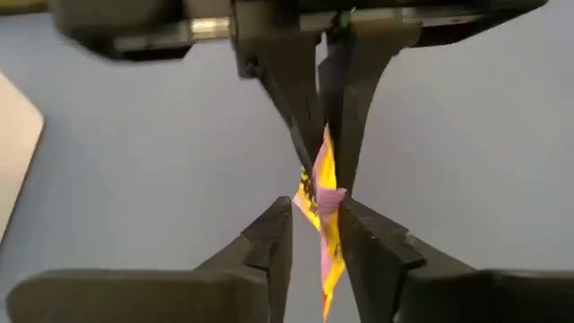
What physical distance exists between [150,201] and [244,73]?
0.466 feet

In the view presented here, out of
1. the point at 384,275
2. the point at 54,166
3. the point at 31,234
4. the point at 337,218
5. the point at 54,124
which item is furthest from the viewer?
the point at 54,124

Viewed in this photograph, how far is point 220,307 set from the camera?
0.035m

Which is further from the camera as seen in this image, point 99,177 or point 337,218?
point 99,177

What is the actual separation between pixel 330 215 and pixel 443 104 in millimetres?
196

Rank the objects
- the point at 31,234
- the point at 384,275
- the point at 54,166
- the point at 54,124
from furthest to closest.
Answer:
the point at 54,124 > the point at 54,166 > the point at 31,234 > the point at 384,275

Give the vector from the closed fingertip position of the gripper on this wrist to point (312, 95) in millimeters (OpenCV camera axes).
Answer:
(0, -48, 13)

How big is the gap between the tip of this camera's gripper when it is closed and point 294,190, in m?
0.114

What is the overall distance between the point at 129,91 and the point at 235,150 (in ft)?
0.419

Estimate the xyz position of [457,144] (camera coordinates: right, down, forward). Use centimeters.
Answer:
(13.8, -1.6, 23.6)

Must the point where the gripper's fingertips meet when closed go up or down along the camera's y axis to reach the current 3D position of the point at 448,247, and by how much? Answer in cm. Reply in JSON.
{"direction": "down", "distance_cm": 3.8}

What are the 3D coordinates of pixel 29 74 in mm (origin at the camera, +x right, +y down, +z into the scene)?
(-263, -91, 291)

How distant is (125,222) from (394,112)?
23.5 cm

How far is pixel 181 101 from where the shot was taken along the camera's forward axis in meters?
0.269

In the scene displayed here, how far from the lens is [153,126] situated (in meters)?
0.257

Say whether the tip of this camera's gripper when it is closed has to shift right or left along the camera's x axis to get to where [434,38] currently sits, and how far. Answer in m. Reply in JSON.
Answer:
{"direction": "right", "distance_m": 0.069}

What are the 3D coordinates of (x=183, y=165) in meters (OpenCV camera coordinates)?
(-0.087, 0.001, 0.237)

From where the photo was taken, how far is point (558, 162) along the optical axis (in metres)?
0.226

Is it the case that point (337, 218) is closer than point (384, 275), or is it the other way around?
point (384, 275)

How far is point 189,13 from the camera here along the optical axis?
11.4cm

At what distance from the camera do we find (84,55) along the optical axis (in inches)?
11.91

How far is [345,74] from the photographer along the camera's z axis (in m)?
0.120

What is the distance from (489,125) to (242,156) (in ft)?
0.688

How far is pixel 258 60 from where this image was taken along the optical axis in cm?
11.5

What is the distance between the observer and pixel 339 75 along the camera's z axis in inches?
5.01

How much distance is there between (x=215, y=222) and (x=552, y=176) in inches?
10.18

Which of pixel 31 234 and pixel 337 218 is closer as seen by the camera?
pixel 337 218
